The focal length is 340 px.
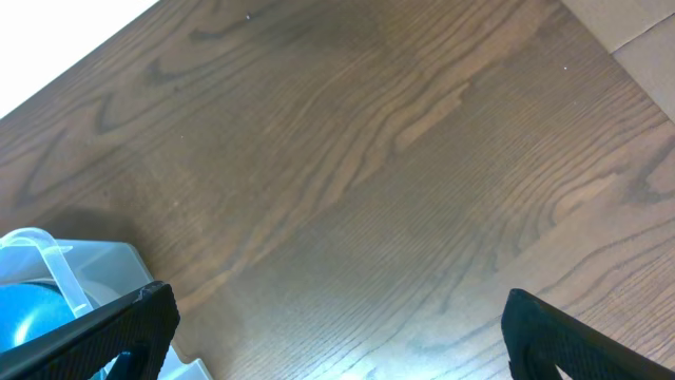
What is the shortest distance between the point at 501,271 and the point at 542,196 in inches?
3.95

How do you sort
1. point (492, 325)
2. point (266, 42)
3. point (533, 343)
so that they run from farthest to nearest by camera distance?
1. point (266, 42)
2. point (492, 325)
3. point (533, 343)

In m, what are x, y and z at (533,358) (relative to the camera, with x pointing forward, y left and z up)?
(0.081, -0.048, -0.041)

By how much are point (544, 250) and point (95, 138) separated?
0.573 meters

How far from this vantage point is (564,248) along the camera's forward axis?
39.2 centimetres

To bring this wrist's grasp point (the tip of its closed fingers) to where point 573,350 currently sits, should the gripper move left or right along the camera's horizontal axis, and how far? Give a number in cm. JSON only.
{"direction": "right", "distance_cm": 4.7}

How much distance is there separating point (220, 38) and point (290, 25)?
92 mm

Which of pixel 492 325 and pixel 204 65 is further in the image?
pixel 204 65

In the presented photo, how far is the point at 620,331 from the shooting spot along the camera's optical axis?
38.1cm

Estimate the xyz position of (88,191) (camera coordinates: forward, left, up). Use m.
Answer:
(0.436, 0.317, -0.004)

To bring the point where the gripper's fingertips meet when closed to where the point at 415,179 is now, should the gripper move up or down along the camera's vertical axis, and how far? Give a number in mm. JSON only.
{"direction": "up", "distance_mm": 45}

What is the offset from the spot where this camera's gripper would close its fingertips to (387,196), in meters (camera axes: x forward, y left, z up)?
(0.315, -0.064, 0.025)

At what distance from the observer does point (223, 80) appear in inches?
17.17

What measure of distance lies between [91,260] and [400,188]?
1.126 feet

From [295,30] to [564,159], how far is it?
36.4cm

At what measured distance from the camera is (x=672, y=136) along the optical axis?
0.394 meters

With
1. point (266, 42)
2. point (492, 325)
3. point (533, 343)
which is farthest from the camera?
point (266, 42)

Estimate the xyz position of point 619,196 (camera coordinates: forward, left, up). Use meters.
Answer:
(0.393, -0.331, -0.010)

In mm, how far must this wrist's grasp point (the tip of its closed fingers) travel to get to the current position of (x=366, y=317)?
329

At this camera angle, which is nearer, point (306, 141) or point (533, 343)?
point (533, 343)

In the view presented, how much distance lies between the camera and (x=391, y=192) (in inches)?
16.14

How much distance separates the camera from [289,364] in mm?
401

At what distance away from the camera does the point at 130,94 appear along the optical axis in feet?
1.455

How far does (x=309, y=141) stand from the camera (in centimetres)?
42.2

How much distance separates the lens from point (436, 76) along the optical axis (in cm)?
41.8

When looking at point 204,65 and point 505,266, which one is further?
point 204,65

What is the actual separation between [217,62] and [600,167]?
1.586 ft
